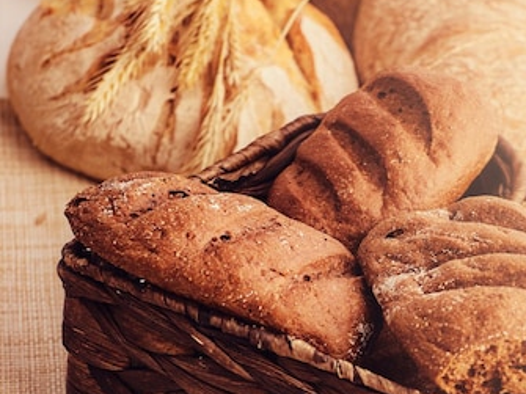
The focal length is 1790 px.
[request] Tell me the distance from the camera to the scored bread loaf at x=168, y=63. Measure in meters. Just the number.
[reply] 1.101
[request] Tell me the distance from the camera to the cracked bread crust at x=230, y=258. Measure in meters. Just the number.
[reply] 0.858
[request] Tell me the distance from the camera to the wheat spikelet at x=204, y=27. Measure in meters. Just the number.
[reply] 1.079
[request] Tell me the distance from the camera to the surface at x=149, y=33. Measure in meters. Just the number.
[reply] 1.067
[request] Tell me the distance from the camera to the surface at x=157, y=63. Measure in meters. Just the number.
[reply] 1.101
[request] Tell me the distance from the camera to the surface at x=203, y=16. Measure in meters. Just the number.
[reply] 1.083
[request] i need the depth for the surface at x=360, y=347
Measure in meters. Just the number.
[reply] 0.860
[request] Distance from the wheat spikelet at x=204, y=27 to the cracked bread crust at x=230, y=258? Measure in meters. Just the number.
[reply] 0.267
